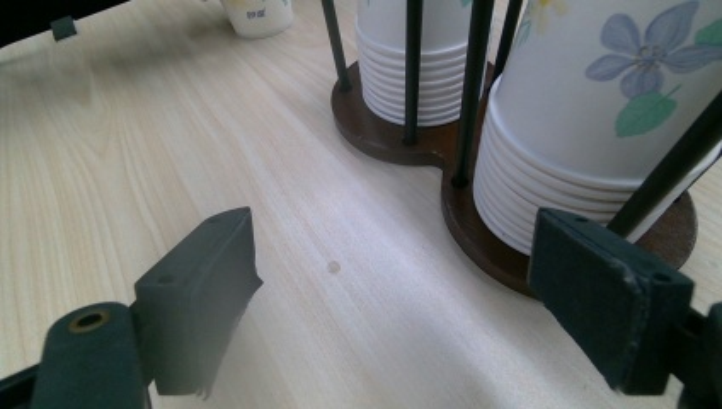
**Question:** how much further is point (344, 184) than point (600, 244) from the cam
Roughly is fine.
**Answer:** About 13 centimeters further away.

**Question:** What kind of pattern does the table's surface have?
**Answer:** The table has a pale wood-grain pattern.

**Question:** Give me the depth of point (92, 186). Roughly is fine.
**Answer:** I'd estimate 23 centimeters.

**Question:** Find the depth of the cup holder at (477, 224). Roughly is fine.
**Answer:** Maybe 17 centimeters.

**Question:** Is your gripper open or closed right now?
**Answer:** My gripper is open, with its two fingers spread apart.

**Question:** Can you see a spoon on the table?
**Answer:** No, there's no spoon in view.

